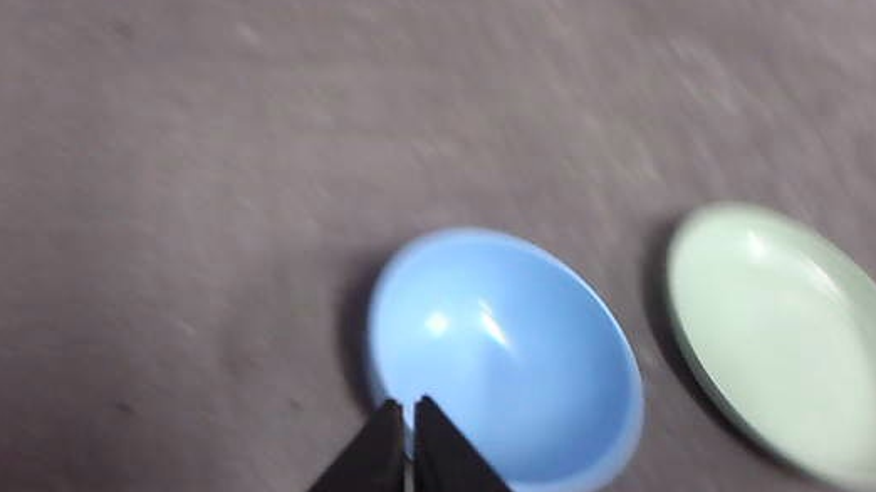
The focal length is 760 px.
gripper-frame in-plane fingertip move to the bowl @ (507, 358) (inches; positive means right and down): (2.0, 5.1)
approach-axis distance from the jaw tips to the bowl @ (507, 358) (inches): 9.9
